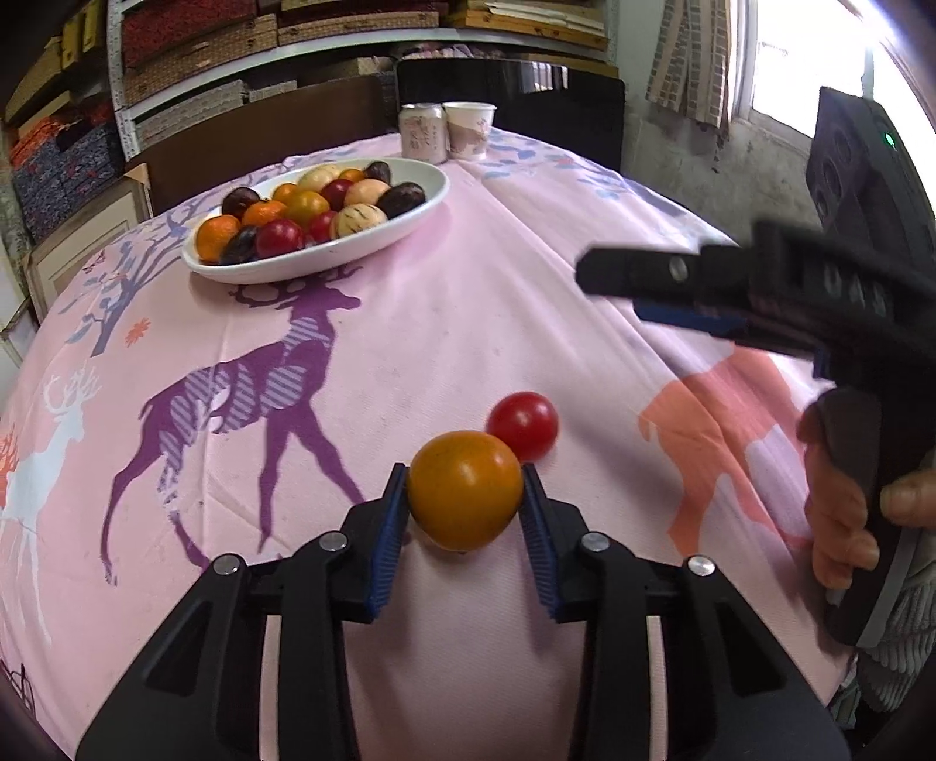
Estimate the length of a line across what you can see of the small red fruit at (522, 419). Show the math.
Physical span ≈ 2.8 cm
Opposite edges: (500, 400), (552, 447)
Span in the image = √((552 − 500)² + (447 − 400)²) = 70 px
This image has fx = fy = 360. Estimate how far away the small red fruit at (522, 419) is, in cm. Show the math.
Distance = focal length × physical span / span in the image = 360 × 2.8 / 70 = 14.4 cm
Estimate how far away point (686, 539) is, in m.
0.12
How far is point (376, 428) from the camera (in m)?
0.16
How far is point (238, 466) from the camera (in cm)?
14.5
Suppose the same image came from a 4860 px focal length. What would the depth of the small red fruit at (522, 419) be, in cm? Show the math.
Distance = focal length × physical span / span in the image = 4860 × 2.8 / 70 = 194.4 cm
